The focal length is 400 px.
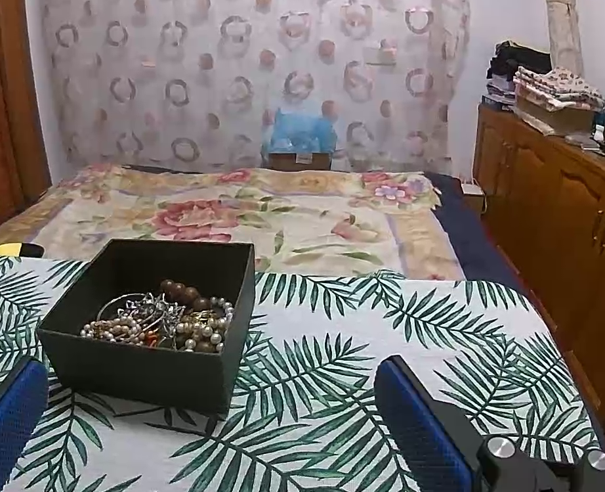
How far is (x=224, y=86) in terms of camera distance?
196.9 cm

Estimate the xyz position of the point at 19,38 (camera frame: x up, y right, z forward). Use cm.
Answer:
(119.4, -150.1, 162.3)

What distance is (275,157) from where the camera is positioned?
1.958m

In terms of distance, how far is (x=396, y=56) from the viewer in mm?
1886

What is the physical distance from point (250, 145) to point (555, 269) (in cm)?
161.1

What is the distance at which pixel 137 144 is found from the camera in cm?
209.2

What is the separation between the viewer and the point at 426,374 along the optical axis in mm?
280

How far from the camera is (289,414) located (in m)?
0.247

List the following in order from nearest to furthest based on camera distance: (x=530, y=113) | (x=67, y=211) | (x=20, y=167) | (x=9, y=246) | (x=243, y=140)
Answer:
(x=9, y=246) → (x=67, y=211) → (x=20, y=167) → (x=530, y=113) → (x=243, y=140)

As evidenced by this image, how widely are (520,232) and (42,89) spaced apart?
8.730 ft

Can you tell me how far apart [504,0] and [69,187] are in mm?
2310

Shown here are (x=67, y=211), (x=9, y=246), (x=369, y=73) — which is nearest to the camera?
(x=9, y=246)

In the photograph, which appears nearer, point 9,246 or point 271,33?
point 9,246

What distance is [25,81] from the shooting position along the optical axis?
5.720 feet

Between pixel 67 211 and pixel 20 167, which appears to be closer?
pixel 67 211

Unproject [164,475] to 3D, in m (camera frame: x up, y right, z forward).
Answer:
(-0.135, -0.074, 0.199)

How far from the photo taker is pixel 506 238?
1801mm

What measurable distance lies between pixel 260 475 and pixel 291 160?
5.957ft

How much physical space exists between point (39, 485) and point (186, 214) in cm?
106.6

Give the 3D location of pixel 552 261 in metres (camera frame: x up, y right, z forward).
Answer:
(-0.055, 1.005, 1.378)

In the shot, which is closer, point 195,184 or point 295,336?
point 295,336

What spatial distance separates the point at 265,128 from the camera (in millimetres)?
2085

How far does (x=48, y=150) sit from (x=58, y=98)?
34.9 centimetres
